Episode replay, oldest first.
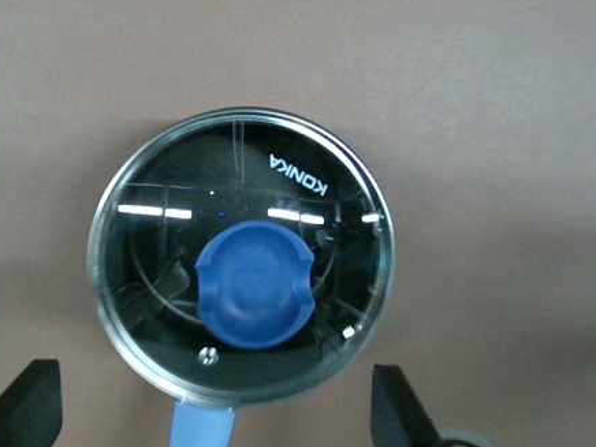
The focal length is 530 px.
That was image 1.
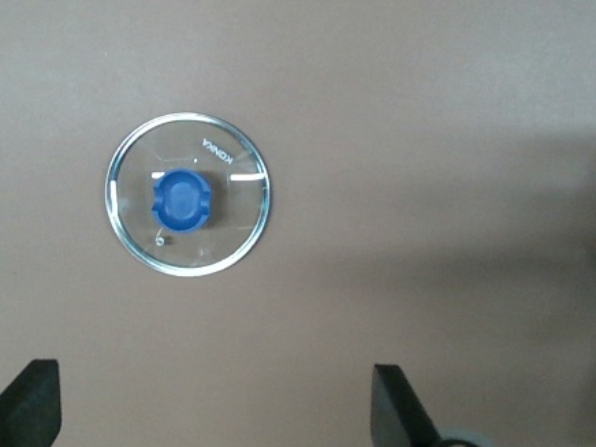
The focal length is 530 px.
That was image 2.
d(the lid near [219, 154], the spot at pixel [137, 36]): 14.8 centimetres
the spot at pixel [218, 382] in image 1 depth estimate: 30.2 centimetres
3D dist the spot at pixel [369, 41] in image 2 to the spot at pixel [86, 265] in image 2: 37.9 centimetres
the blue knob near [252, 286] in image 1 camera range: 25.4 centimetres
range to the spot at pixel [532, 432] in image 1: 45.9 centimetres
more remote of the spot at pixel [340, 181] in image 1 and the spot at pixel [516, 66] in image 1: The spot at pixel [516, 66] in image 1
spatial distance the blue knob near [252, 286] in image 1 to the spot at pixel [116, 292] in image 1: 8.6 centimetres
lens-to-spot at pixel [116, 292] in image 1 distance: 28.8 centimetres
